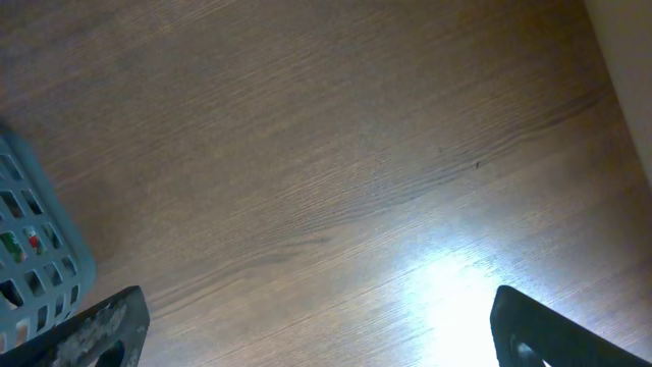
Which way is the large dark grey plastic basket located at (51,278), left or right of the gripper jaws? left
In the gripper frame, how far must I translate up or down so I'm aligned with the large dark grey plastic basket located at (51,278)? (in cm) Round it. 12 cm down
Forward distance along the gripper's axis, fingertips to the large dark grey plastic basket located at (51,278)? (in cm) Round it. 15 cm
